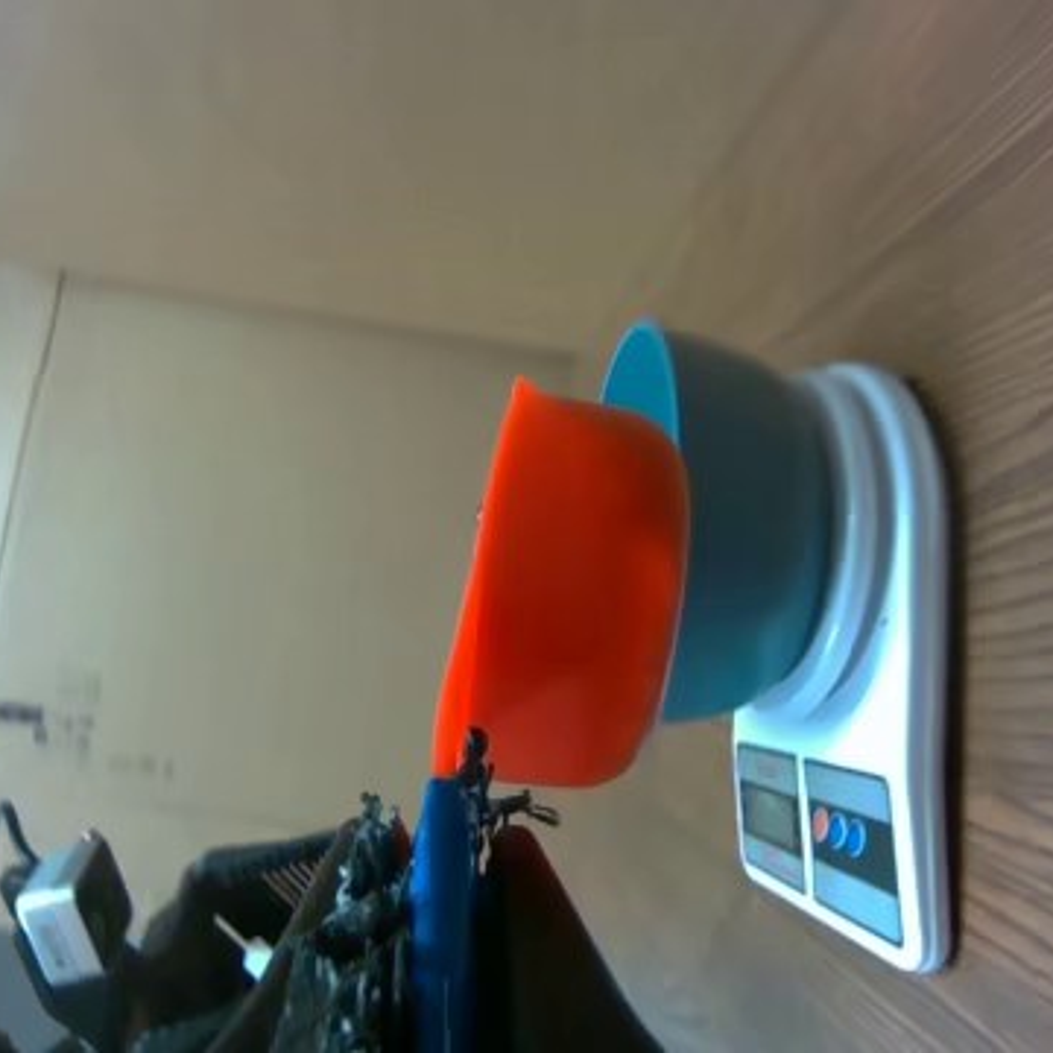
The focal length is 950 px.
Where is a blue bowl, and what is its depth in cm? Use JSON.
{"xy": [741, 422], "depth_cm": 32.4}
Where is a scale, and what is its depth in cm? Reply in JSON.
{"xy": [838, 741], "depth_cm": 35.2}
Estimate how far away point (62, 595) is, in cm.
116.1
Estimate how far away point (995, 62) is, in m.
0.338
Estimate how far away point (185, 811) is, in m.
1.163
